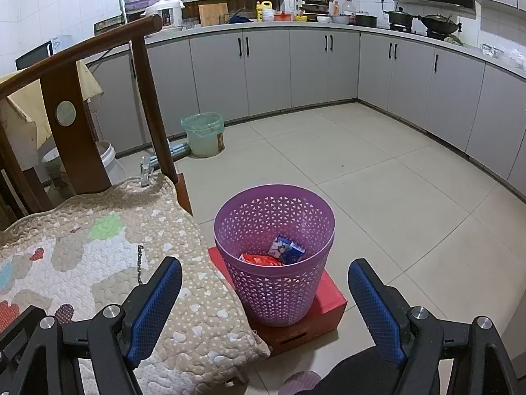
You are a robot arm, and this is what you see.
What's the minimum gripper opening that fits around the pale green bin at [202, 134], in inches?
9.0 inches
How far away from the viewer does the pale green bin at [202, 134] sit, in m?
1.398 metres
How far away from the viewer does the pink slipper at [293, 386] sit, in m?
0.464 metres
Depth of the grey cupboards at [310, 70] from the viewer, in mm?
1886 millimetres
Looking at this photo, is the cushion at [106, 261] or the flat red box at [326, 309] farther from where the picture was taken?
the flat red box
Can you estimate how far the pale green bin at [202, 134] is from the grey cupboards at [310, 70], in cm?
110.9 centimetres
